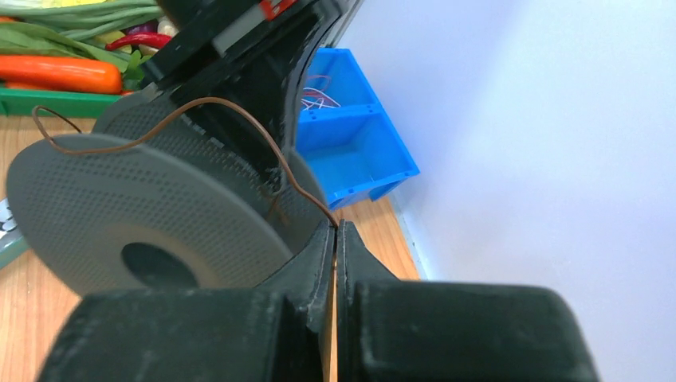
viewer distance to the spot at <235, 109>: 18.3 cm
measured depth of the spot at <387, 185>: 65.4 cm
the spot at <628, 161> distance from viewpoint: 41.8 cm
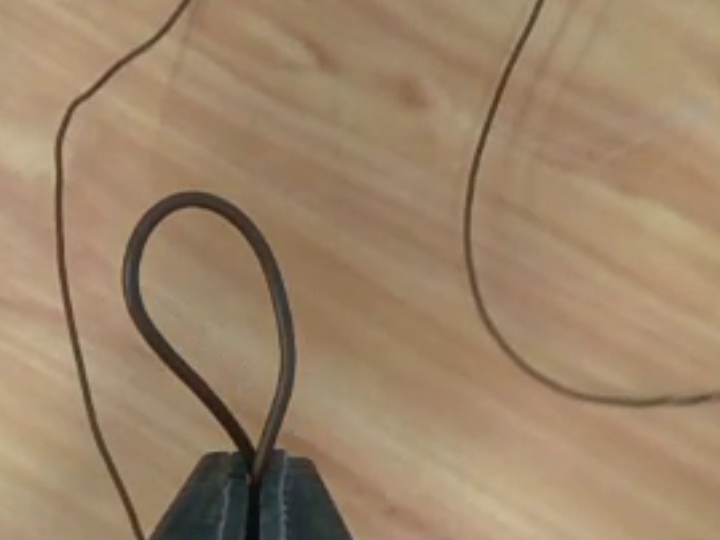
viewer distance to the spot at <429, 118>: 35.7 cm
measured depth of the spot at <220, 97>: 35.4 cm
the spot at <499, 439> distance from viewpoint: 35.9 cm
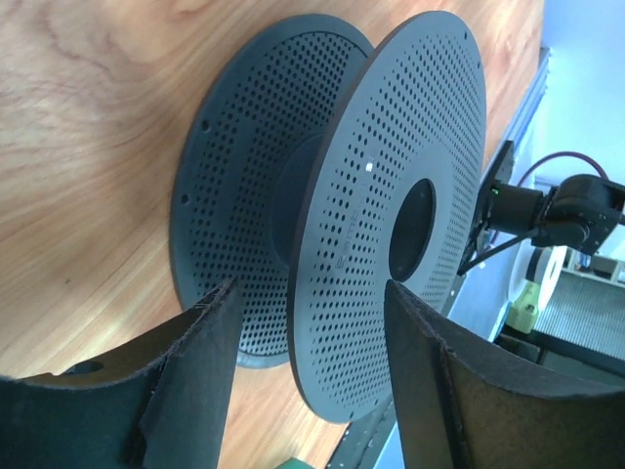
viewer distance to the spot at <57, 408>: 4.5 cm
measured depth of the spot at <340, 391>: 18.4 cm
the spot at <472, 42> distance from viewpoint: 20.5 cm
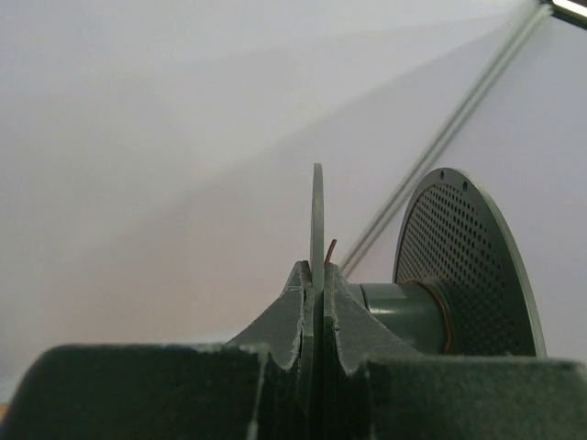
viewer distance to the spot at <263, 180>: 66.4 cm
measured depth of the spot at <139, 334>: 74.6 cm
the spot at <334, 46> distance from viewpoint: 56.9 cm
